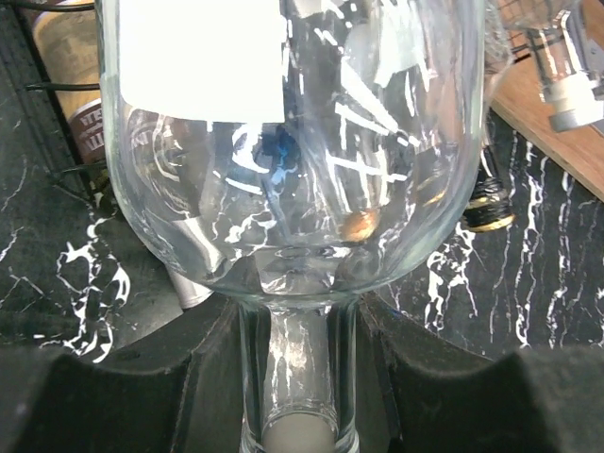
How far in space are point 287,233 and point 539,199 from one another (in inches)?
19.12

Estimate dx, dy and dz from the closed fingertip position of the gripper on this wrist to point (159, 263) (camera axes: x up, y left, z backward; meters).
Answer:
(-0.010, 0.112, -0.174)

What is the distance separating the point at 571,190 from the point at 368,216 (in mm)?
525

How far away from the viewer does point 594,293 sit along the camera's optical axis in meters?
0.522

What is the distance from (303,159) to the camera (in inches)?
3.67

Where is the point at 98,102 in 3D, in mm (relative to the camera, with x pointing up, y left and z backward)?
(72, 118, -236)

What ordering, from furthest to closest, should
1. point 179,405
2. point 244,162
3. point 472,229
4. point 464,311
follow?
1. point 464,311
2. point 472,229
3. point 244,162
4. point 179,405

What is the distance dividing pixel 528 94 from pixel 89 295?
0.493 metres

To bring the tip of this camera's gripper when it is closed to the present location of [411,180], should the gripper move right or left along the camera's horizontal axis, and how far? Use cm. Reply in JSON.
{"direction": "right", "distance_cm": 2.9}

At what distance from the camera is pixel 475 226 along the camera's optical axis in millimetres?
253

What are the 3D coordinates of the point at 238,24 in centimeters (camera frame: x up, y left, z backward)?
(4.3, 1.4, -8.7)

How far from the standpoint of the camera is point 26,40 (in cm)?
29.1

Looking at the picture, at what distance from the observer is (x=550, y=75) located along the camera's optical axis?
0.893ft

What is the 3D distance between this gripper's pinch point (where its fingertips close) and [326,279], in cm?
4.9

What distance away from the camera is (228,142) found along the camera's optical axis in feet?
0.306

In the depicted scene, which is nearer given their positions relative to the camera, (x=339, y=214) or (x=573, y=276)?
(x=339, y=214)

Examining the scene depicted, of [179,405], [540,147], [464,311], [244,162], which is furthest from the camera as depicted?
[540,147]

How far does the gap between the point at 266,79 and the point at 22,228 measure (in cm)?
27.8

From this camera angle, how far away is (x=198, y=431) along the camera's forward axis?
0.070 meters

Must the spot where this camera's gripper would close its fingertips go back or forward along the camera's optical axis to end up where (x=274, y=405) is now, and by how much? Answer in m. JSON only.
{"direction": "back", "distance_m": 0.032}

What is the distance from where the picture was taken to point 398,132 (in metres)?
0.097

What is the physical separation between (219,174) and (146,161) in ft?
0.064

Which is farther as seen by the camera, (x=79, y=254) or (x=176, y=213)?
(x=79, y=254)

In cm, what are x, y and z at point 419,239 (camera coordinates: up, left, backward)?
(-0.3, -3.1, -10.7)

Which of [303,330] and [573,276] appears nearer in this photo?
[303,330]

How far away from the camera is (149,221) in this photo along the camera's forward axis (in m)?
0.105

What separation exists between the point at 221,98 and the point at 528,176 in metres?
0.485
